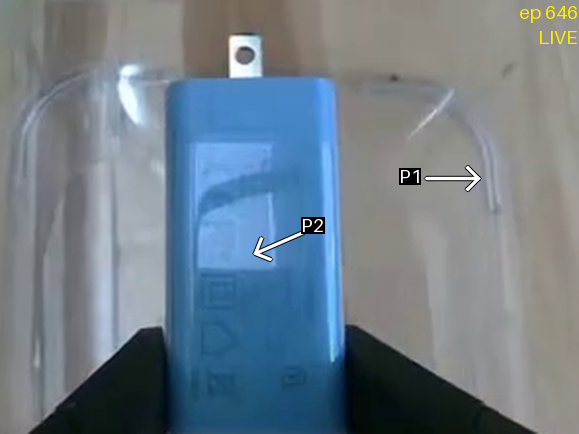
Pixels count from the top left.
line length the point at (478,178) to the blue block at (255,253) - 13 centimetres
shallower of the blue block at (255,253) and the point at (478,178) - the blue block at (255,253)
